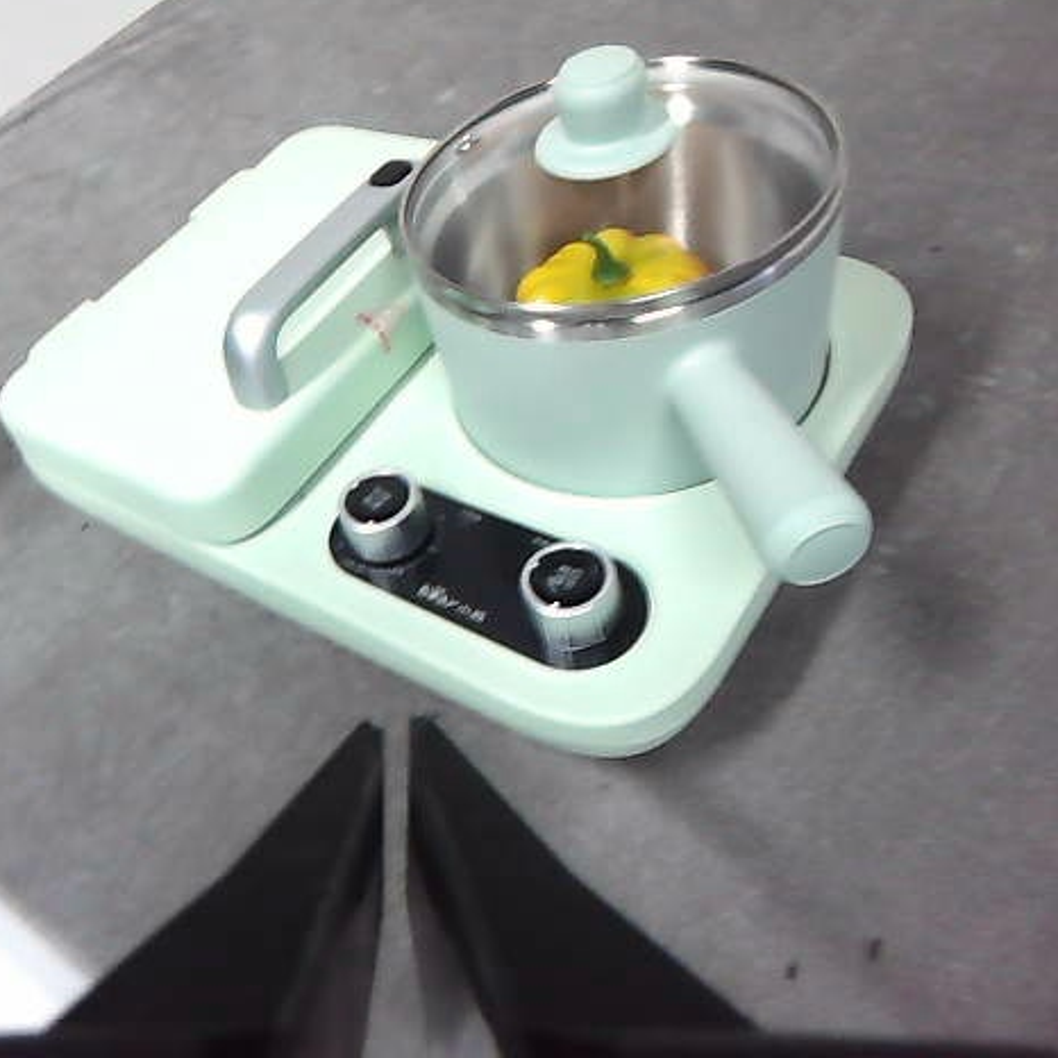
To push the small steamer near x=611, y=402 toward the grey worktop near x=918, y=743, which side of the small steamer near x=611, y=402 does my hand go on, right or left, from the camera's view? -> left
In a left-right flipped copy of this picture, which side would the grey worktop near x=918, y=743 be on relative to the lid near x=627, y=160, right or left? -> left
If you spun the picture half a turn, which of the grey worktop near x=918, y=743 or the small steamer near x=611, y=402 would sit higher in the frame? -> the grey worktop
